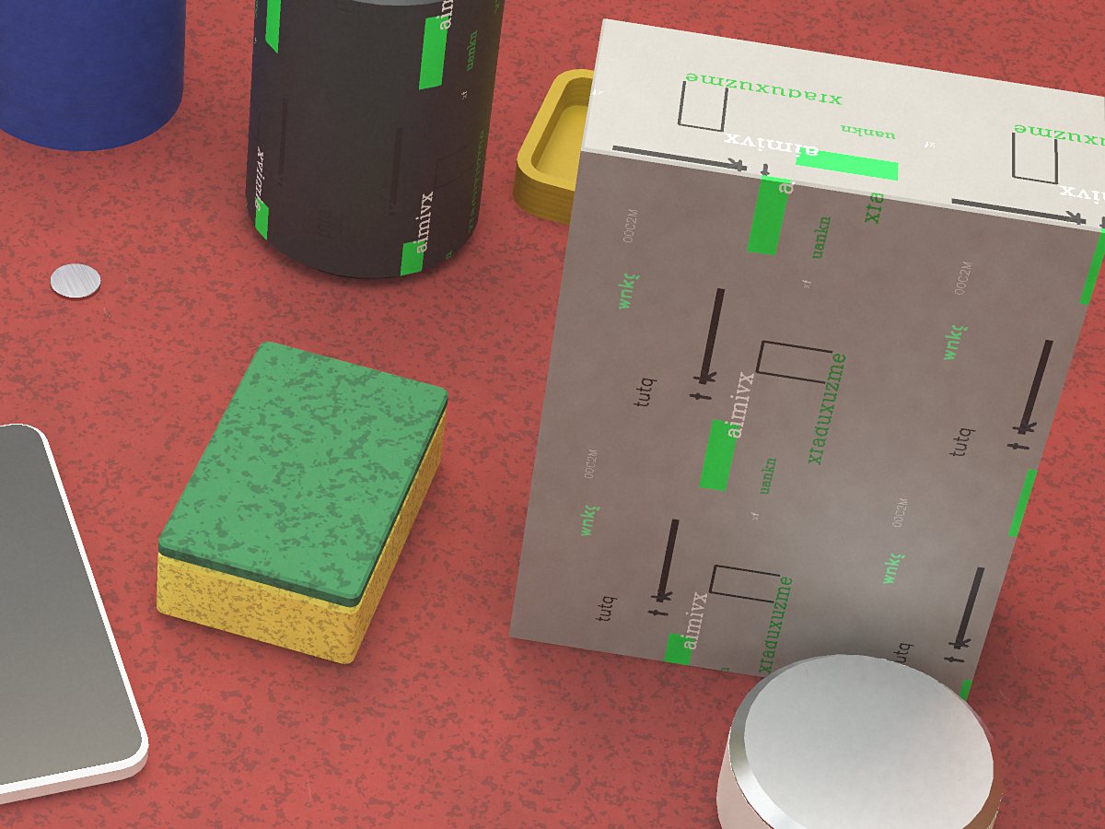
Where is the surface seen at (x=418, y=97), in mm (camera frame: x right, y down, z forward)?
(-46, -109, 1052)

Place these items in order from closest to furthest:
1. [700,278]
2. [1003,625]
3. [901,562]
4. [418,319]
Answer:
1. [700,278]
2. [901,562]
3. [1003,625]
4. [418,319]

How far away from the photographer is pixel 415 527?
3.367 ft

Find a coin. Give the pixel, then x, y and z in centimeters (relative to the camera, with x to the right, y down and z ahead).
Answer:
(75,282), at (-17.1, -4.7, 109.3)

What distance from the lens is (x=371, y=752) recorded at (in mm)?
954

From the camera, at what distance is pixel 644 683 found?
987mm

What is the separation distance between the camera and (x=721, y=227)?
86.7cm

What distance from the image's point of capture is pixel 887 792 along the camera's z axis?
0.92 metres

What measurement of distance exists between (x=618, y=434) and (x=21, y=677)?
202 millimetres

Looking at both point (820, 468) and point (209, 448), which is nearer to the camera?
point (820, 468)

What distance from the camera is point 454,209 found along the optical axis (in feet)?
3.62

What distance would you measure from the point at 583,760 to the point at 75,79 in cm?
34.0

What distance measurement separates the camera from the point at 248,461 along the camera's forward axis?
992 mm

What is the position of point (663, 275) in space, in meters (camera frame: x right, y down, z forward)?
(0.032, -0.040, 0.882)

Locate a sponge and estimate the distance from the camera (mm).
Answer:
(302,502), 982 mm

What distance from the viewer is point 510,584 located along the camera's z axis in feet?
3.32

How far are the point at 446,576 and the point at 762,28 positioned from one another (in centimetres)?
34.4

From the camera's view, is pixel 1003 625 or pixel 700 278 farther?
pixel 1003 625

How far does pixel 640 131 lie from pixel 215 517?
0.677 feet
